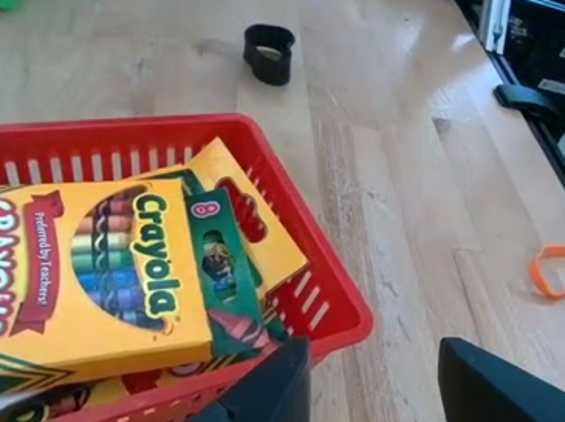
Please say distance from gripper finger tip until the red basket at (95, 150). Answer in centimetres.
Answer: 13.8cm
